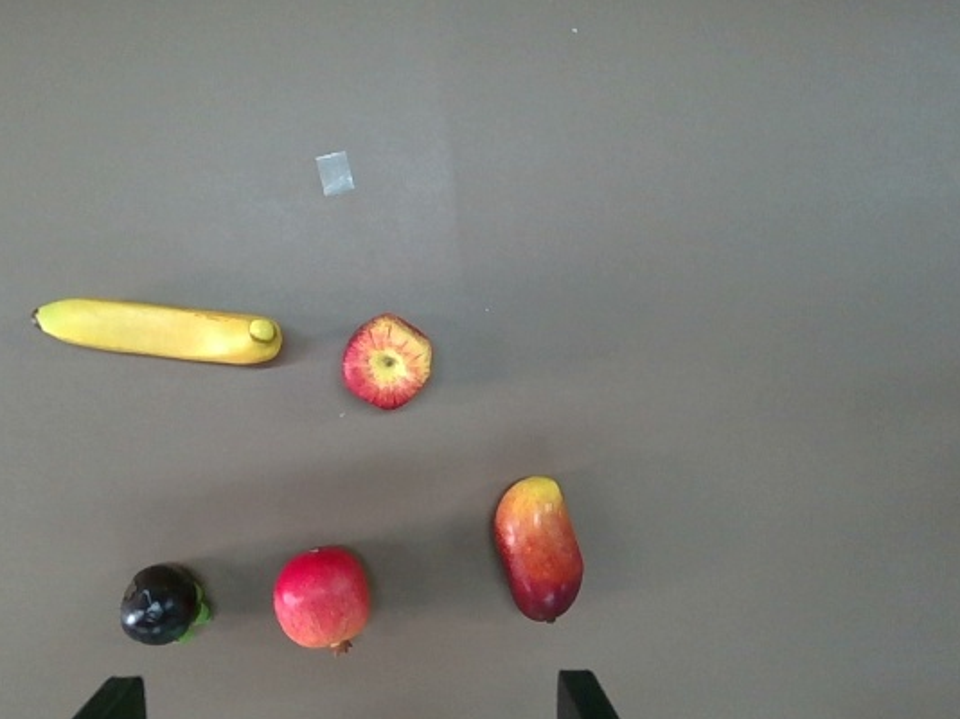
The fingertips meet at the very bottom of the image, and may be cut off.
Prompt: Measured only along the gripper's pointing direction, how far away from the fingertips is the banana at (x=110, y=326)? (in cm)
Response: The approach depth from the fingertips to the banana at (x=110, y=326) is about 35.8 cm.

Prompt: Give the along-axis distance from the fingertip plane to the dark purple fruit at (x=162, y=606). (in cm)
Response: The remaining forward travel before the fingers are even with the dark purple fruit at (x=162, y=606) is 37.0 cm.

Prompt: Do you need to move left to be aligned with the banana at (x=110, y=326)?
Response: yes

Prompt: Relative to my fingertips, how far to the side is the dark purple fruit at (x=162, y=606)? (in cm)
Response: The lateral move that lines the hand up with the dark purple fruit at (x=162, y=606) is 17.7 cm to the left.

